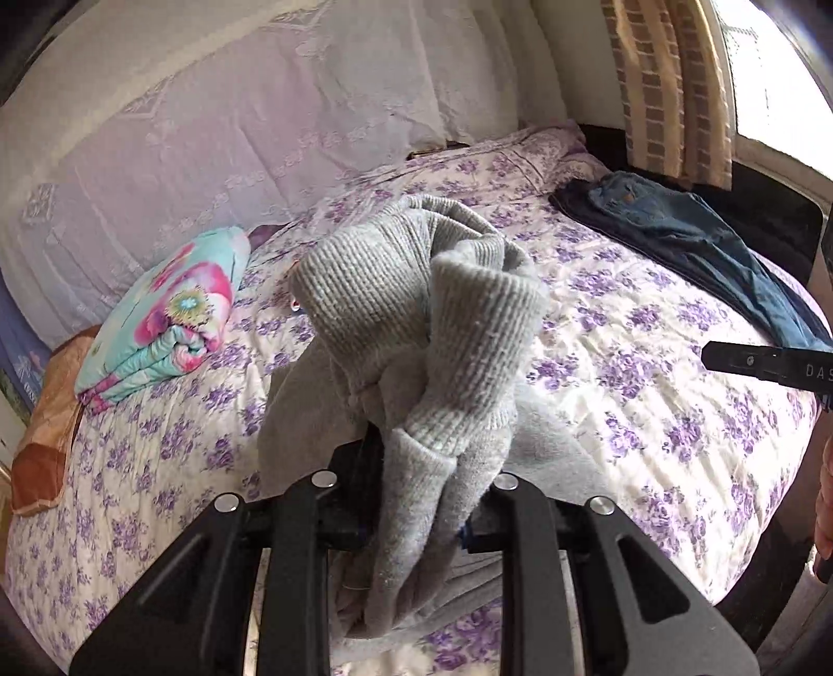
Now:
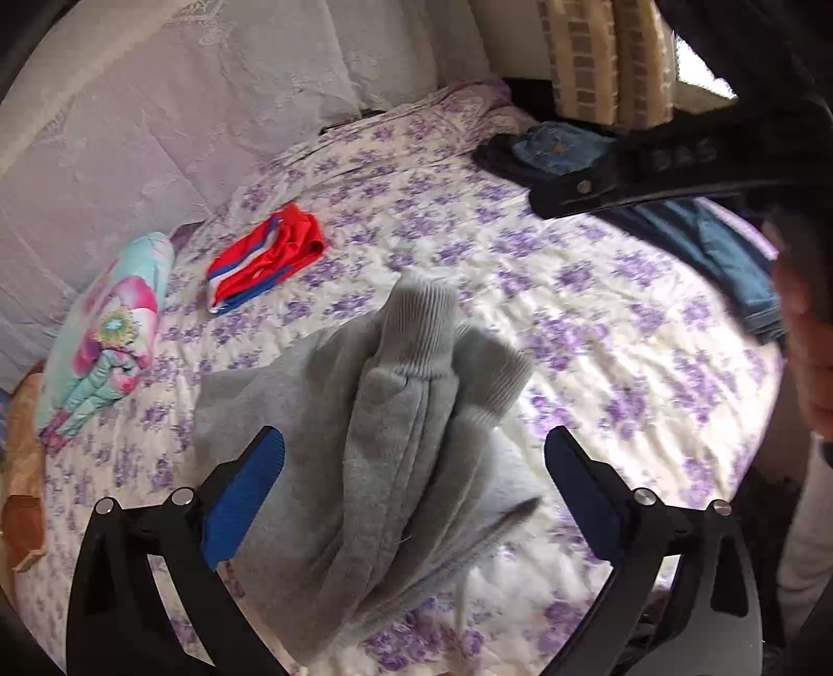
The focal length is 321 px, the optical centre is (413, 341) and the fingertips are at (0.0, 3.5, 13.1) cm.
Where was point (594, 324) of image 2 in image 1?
[661, 360]
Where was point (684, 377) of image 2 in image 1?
[734, 412]
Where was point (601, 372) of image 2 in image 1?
[665, 402]
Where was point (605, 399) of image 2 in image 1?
[667, 426]
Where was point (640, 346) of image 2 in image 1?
[698, 382]
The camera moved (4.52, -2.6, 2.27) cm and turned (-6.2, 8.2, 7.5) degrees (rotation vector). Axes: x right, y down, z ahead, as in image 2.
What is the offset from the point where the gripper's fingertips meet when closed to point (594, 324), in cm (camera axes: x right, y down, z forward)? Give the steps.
Match in image 1: (661, 360)
Lens distortion: noticeable, but triangulation still works here
With the camera's turn undone = (661, 360) rotated by (6.2, -8.2, -7.5) degrees = (594, 298)
Shift in y = 298 − 324 = -26 px
Pixels from centre = 298 − 341 = -43 px
Depth = (focal length × move down − pixels from centre × move ahead) / shift = (321 × (-2.6) − (-43) × 2.27) / (-26) = (-834.6 − (-97.61)) / (-26) = -736.99 / (-26) = 28.3 cm
Right of the camera ≈ 18.0 cm
Down from the camera ≈ -1.7 cm
Offset = (right, down, depth) − fingertips = (18.0, -1.7, 28.3) − (0.0, 3.5, 13.1) = (18.0, -5.2, 15.2) cm
Between the fingers? no
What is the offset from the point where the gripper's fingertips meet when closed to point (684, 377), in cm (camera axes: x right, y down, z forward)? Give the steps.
Match in image 1: (734, 412)
Lens distortion: too large to triangulate
Depth ≈ 21.9 cm
Right of the camera ≈ 25.3 cm
Down from the camera ≈ 3.4 cm
Offset = (right, down, depth) − fingertips = (25.3, 3.4, 21.9) − (0.0, 3.5, 13.1) = (25.3, -0.1, 8.8) cm
Between the fingers? no
